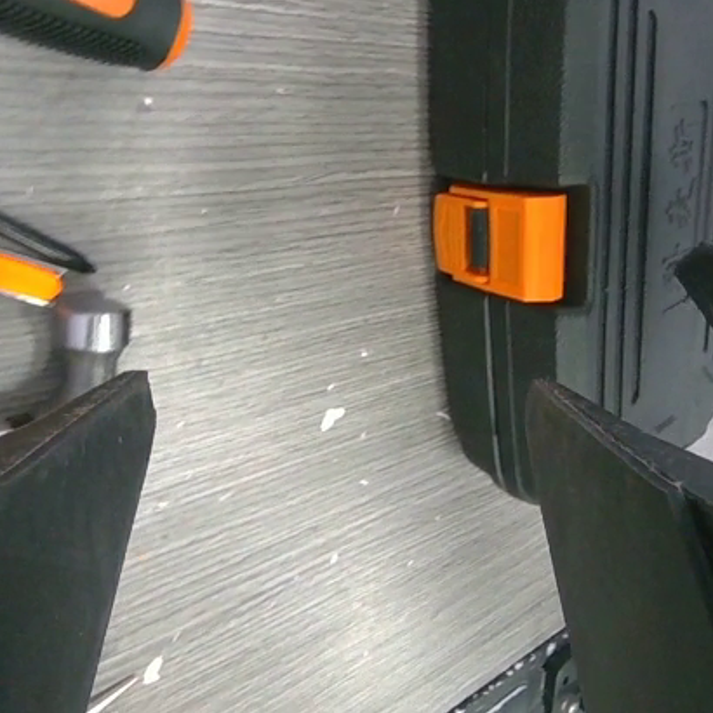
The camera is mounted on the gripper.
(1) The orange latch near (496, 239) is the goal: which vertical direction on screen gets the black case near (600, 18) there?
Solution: Down
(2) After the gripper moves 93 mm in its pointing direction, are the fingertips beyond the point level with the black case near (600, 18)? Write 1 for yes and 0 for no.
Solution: 0
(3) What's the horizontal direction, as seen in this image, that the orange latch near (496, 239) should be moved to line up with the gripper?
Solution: Left
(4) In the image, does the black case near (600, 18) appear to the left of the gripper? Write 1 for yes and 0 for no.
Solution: 0
